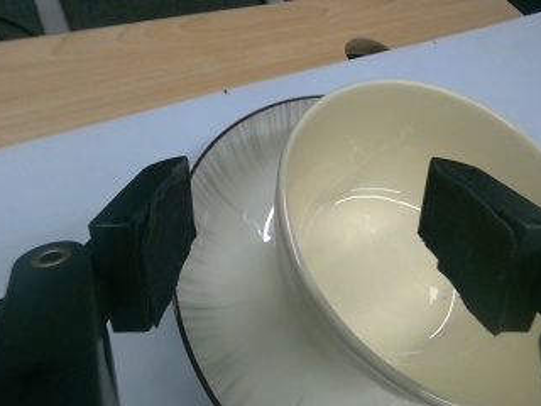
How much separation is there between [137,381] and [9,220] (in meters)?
0.091

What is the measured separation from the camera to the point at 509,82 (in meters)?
0.302

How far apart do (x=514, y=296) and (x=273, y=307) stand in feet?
0.337

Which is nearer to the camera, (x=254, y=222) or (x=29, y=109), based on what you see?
(x=254, y=222)

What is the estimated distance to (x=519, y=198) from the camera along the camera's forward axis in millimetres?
82

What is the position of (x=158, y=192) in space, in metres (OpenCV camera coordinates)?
(-0.026, -0.003, 0.085)

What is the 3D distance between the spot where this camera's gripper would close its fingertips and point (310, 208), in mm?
81

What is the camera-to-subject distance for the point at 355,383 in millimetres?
152

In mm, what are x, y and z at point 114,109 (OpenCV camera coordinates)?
(-98, -59, 232)

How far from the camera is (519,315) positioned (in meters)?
0.078

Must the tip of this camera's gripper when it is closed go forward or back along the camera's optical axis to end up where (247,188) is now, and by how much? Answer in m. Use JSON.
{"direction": "forward", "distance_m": 0.073}

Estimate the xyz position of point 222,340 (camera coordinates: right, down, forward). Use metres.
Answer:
(-0.018, 0.052, 0.140)

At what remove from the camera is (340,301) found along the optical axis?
0.172 metres

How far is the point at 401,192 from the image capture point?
19.3cm

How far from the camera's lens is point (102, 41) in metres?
0.259

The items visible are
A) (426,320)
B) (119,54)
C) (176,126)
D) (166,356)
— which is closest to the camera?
(166,356)

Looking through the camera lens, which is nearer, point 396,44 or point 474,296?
point 474,296

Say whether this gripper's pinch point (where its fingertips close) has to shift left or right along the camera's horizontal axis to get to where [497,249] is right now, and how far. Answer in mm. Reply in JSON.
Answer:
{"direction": "right", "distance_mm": 41}

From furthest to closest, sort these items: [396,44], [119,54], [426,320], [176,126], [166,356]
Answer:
[396,44] > [119,54] > [176,126] > [426,320] > [166,356]

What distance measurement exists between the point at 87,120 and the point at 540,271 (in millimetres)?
233

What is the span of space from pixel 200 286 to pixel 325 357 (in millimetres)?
62

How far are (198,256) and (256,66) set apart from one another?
17.8 cm

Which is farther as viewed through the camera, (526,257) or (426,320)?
(426,320)

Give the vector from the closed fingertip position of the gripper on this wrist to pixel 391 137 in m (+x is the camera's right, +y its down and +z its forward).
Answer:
(0.046, -0.025, 0.057)

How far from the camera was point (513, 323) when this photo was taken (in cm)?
7.9

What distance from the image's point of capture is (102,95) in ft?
0.772

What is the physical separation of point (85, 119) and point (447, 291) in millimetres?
226
